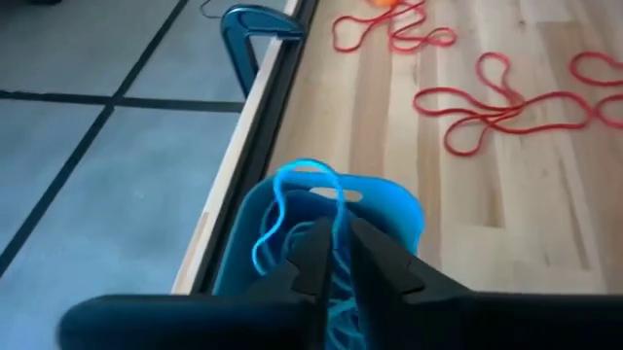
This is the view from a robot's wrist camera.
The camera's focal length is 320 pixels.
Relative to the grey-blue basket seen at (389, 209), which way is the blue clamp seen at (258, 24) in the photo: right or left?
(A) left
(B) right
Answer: A
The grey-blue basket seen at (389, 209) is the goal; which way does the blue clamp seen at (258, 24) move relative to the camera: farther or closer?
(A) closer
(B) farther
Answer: A
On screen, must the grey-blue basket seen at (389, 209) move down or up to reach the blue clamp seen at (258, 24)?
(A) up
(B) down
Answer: A
